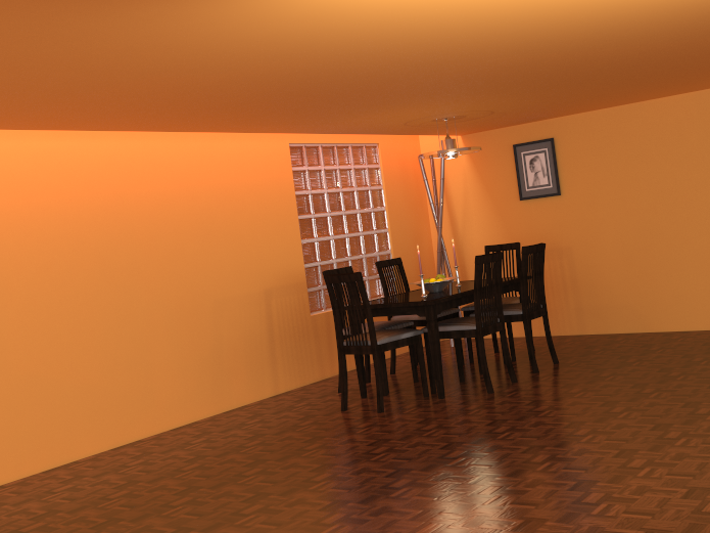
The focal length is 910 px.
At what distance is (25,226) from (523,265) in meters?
2.93

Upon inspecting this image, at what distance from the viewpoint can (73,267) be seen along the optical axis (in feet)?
16.7

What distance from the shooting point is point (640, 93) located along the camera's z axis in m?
6.01

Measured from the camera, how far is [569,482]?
339 cm

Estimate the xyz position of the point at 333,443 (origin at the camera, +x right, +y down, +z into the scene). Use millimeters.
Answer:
(-104, 875, 4564)

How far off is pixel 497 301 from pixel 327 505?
7.45ft

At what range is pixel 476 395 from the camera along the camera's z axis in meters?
5.26

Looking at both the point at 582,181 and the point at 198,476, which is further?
the point at 582,181

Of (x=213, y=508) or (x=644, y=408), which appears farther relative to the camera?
(x=644, y=408)

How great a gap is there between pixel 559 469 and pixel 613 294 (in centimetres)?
353

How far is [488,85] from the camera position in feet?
15.7

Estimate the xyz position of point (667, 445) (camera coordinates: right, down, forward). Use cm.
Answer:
(128, 73, 369)

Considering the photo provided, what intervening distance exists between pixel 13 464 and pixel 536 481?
2733mm

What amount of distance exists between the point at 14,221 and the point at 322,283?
245 cm

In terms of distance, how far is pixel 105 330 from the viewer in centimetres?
521

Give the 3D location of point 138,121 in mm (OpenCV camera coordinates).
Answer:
(-1083, -728, 4576)

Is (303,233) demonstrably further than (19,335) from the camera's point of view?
Yes

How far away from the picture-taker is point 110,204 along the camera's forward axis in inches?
208

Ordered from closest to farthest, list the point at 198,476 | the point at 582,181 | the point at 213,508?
the point at 213,508, the point at 198,476, the point at 582,181

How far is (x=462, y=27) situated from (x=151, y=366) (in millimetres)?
3082

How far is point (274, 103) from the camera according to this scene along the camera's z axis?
4531 millimetres

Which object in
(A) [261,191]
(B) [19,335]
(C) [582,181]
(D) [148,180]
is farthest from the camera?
(C) [582,181]

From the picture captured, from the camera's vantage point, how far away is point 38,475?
4.79 m
